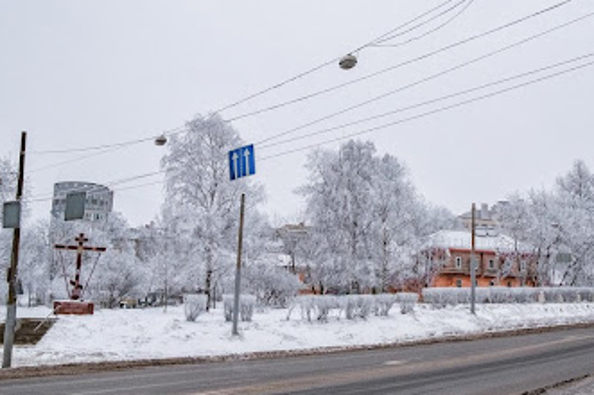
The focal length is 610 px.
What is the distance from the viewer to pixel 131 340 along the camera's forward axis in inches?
917

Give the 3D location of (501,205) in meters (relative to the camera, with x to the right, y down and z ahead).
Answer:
(20.33, 0.89, 58.41)

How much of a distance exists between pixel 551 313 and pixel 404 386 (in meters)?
28.3

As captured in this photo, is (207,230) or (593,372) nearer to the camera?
(593,372)

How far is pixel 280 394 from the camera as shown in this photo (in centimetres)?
1154

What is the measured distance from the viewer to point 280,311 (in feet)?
106

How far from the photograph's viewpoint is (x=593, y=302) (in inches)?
1680

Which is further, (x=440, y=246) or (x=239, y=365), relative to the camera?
(x=440, y=246)

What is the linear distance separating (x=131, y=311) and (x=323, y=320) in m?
8.63

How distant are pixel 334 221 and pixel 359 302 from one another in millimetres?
14746

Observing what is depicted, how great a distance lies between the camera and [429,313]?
103ft

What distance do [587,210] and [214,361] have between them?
44.7m

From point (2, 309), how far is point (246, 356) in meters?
18.8

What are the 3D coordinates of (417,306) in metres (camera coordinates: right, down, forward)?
(6.80, 6.13, 33.87)

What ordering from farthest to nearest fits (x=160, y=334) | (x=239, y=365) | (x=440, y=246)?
(x=440, y=246)
(x=160, y=334)
(x=239, y=365)

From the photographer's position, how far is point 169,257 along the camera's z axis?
39.0 meters

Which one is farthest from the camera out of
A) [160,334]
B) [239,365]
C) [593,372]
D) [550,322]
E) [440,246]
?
[440,246]

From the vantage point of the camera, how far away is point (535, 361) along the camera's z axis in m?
16.0

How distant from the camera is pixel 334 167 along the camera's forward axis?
146 feet

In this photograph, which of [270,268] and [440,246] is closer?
[270,268]

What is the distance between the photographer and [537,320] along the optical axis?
110 ft

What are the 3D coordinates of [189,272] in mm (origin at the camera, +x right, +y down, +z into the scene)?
(-5854, 4206, 36086)

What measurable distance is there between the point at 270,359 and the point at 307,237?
88.2 feet
